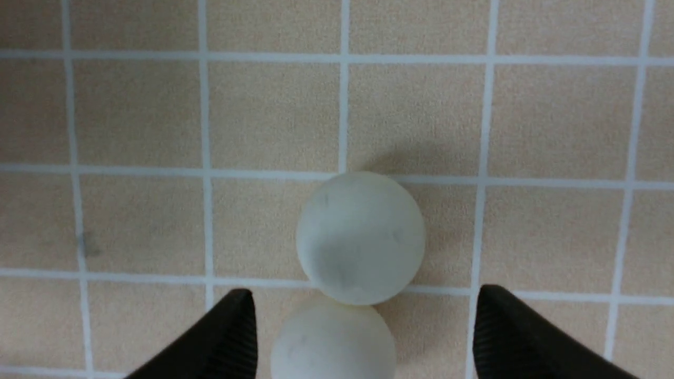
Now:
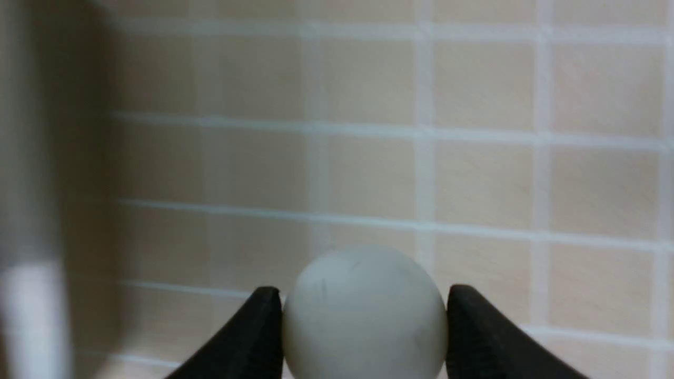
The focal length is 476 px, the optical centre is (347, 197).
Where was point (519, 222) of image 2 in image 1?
[447, 43]
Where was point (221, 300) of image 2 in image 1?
[66, 183]
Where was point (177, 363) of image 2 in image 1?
[21, 271]
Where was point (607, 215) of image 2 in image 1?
[557, 24]
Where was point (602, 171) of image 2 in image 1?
out of view
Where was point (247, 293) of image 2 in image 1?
[100, 171]
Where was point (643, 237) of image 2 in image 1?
[600, 51]
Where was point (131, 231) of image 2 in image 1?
out of view
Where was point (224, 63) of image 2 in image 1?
out of view
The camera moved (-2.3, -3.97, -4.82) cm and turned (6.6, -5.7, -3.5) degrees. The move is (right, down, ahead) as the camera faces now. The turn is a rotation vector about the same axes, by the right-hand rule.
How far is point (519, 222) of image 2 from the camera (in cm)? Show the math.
Same point in image 1: (447, 43)
Lens distortion: small
Corrected for the turn = (447, 43) rotated by (-6.6, 5.7, 3.5) degrees = (502, 106)
Parallax in y = 106 − 222 = -116 px
Pixels from centre = 106 − 197 = -91 px
Depth = (focal length × move down − pixels from centre × move ahead) / parallax = (476 × (-3.97) − (-91) × (-4.82)) / (-116) = (-1889.72 − 438.62) / (-116) = -2328.34 / (-116) = 20.1 cm
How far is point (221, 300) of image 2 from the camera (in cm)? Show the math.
Same point in image 1: (66, 183)
Lens distortion: small
Corrected for the turn = (66, 183) rotated by (-6.6, 5.7, 3.5) degrees = (126, 222)
Parallax in x = 126 − 221 = -95 px
Pixels from centre = 126 − 347 = -221 px
Depth = (focal length × move right − pixels from centre × move ahead) / parallax = (476 × (-2.3) − (-221) × (-4.82)) / (-95) = (-1094.8 − 1065.22) / (-95) = -2160.02 / (-95) = 22.7 cm
